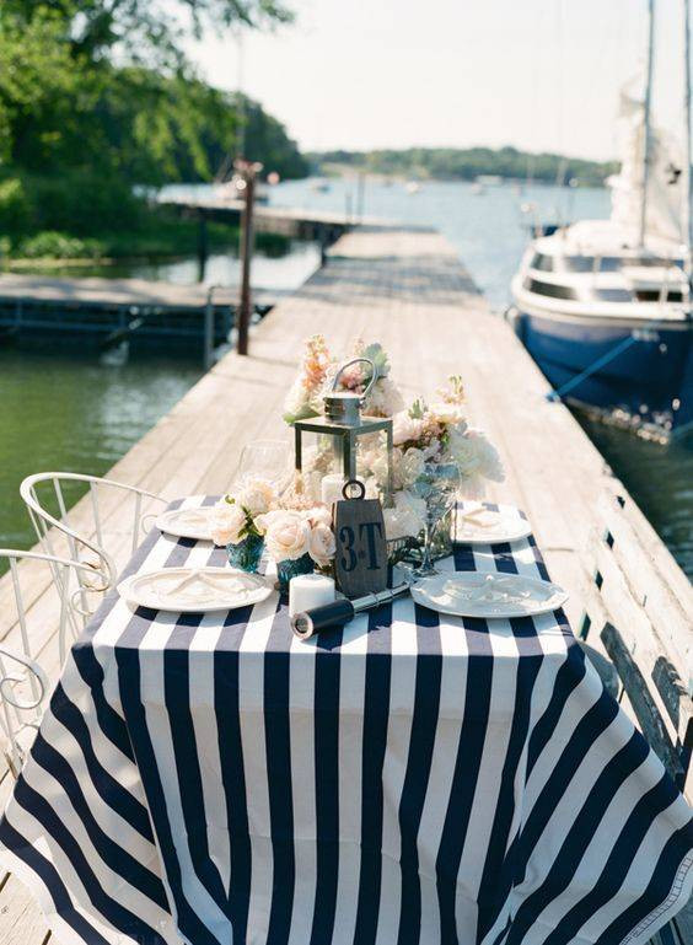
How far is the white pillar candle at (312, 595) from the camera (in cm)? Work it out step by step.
Opposite edges: (288, 595), (336, 595)
Real size ≈ 11.1 cm
Size in the image = 336 − 288 = 48 px
Focal length ≈ 1010 px
Distance = focal length × real size ÷ size in the image = 1010 × 11.1 ÷ 48 = 233.6 cm
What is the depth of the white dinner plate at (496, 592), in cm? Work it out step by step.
Opposite edges: (410, 593), (565, 598)
Real size ≈ 38.9 cm
Size in the image = √((565 − 410)² + (598 − 593)²) = 155 px
Distance = focal length × real size ÷ size in the image = 1010 × 38.9 ÷ 155 = 253.5 cm
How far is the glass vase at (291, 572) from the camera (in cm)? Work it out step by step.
Opposite edges: (277, 588), (314, 561)
Real size ≈ 11.3 cm
Size in the image = √((314 − 277)² + (588 − 561)²) = 46 px
Distance = focal length × real size ÷ size in the image = 1010 × 11.3 ÷ 46 = 248.1 cm
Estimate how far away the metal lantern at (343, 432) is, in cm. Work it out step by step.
Opposite edges: (345, 363), (345, 495)
Real size ≈ 33.1 cm
Size in the image = 495 − 363 = 132 px
Distance = focal length × real size ÷ size in the image = 1010 × 33.1 ÷ 132 = 253.3 cm
